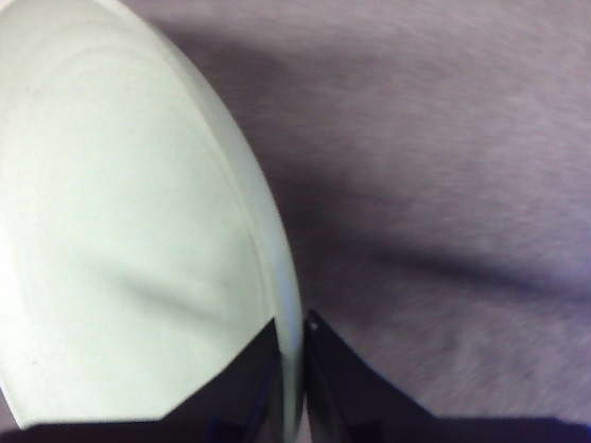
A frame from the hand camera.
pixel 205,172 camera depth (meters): 0.15
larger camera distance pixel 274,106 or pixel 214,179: pixel 274,106
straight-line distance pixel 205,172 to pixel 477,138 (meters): 0.11
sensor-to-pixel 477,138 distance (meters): 0.19
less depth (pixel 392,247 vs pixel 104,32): pixel 104,32
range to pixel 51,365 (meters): 0.22
